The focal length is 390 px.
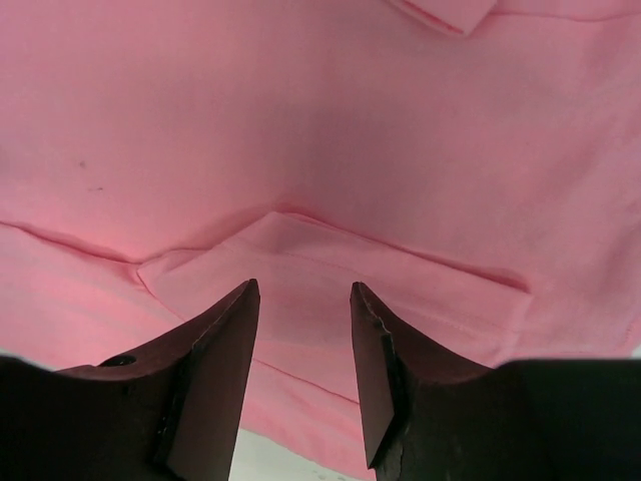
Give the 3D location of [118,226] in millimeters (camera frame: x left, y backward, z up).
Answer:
(106, -205, 10)

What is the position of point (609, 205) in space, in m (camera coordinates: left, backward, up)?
(-0.105, -0.141, 0.015)

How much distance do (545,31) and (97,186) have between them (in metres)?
0.20

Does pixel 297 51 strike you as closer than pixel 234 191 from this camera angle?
Yes

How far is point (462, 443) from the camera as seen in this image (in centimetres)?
4.9

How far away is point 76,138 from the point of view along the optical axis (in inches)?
7.14

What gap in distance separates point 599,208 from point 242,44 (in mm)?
144

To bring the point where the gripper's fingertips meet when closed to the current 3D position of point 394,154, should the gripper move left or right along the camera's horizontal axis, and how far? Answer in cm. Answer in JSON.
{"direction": "right", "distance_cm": 3.4}

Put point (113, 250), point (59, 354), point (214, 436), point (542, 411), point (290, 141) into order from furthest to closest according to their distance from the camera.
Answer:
point (59, 354), point (113, 250), point (290, 141), point (214, 436), point (542, 411)

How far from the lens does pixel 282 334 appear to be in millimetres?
217

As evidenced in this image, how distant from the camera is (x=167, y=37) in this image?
0.15 meters

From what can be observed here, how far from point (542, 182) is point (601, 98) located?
1.24 inches

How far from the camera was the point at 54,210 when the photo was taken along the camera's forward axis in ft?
0.69

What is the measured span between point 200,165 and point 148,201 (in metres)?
0.04

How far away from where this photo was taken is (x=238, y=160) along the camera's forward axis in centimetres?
16.7

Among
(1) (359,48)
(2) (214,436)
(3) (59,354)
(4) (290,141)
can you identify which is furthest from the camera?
(3) (59,354)

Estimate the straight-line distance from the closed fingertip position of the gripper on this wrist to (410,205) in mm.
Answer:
55

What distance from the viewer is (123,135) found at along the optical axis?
0.17 m

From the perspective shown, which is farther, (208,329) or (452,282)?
(452,282)

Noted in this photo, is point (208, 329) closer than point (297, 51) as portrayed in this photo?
Yes

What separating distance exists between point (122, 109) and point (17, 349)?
0.816ft

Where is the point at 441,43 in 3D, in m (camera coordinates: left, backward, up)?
(-0.039, -0.127, 0.066)

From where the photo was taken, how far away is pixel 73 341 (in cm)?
27.7

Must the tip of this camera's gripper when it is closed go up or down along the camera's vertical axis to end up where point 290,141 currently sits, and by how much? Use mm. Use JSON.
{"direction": "up", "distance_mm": 59}

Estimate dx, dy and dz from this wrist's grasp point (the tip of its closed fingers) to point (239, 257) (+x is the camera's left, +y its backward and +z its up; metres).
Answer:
(0.034, -0.046, 0.011)

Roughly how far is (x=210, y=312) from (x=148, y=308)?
0.476 feet

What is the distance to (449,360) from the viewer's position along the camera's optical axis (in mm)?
79
